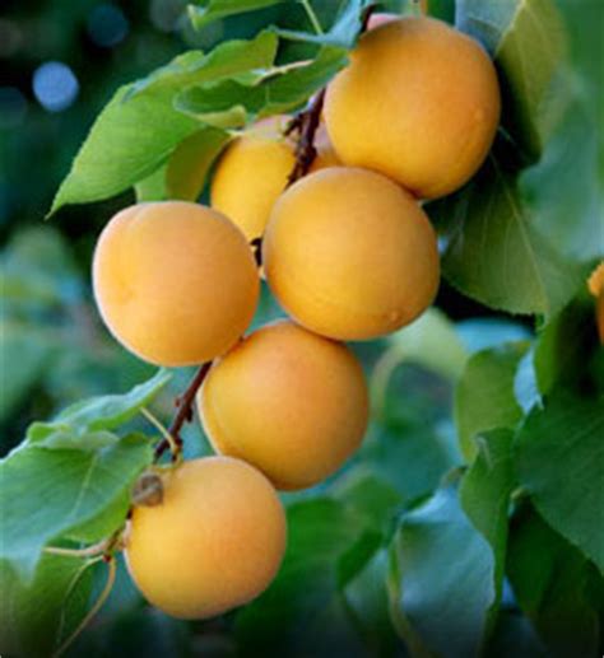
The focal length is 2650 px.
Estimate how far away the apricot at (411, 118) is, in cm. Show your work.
Edge pixels: (420, 17), (420, 197)
Real size ≈ 4.6 cm
Apparent size = 197 − 17 = 180 px
Depth = focal length × real size ÷ apparent size = 2650 × 4.6 ÷ 180 = 67.7 cm
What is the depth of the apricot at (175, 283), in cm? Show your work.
Edge pixels: (92, 283), (259, 283)
Real size ≈ 4.2 cm
Apparent size = 259 − 92 = 167 px
Depth = focal length × real size ÷ apparent size = 2650 × 4.2 ÷ 167 = 66.6 cm
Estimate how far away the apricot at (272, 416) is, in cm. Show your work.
Edge pixels: (217, 361), (359, 446)
Real size ≈ 4.3 cm
Apparent size = √((359 − 217)² + (446 − 361)²) = 165 px
Depth = focal length × real size ÷ apparent size = 2650 × 4.3 ÷ 165 = 69.1 cm
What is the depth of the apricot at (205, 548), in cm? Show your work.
Edge pixels: (124, 537), (286, 537)
Real size ≈ 4.0 cm
Apparent size = 286 − 124 = 162 px
Depth = focal length × real size ÷ apparent size = 2650 × 4.0 ÷ 162 = 65.4 cm
